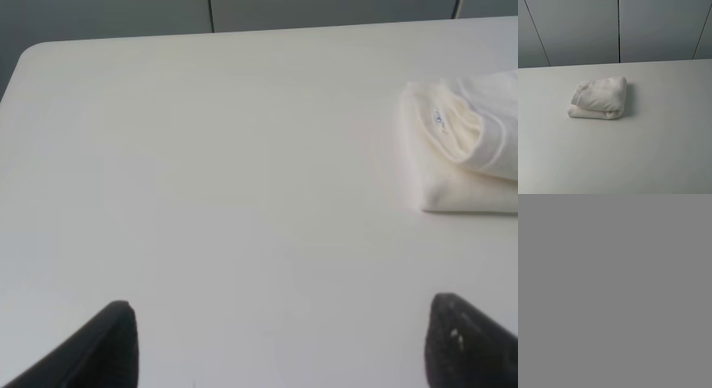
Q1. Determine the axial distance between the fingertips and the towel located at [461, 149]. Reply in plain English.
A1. 32.2 cm forward.

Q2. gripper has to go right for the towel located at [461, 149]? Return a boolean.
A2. True

